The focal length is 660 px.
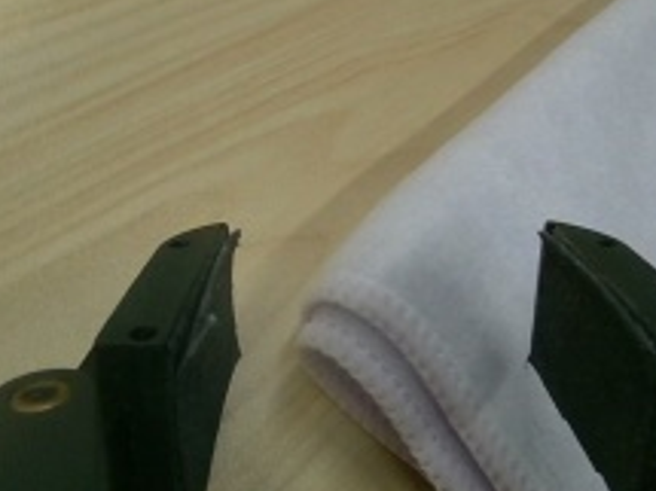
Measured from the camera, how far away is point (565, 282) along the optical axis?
0.09 metres

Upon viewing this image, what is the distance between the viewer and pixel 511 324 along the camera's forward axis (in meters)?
0.11

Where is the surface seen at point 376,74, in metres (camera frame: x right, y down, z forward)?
(0.013, -0.046, 0.176)

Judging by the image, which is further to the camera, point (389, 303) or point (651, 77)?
point (651, 77)

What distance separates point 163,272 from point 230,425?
0.04 meters

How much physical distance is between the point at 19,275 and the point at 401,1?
0.13 meters

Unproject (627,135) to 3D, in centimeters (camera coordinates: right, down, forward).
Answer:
(7.6, -2.8, 16.8)

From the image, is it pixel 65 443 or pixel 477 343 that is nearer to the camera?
pixel 65 443

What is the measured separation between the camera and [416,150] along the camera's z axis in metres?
0.17

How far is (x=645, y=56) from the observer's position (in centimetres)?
18.9

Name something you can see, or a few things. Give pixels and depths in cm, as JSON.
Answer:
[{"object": "towel", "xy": [364, 330], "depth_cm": 9.7}]

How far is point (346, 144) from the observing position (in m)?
0.16

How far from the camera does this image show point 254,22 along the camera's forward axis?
172 mm

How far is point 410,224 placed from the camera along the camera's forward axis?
4.35 inches

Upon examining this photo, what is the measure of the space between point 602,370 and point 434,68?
0.407 ft

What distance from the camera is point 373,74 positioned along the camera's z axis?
17.5cm

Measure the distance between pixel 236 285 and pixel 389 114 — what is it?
65mm

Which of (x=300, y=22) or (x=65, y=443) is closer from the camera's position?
(x=65, y=443)
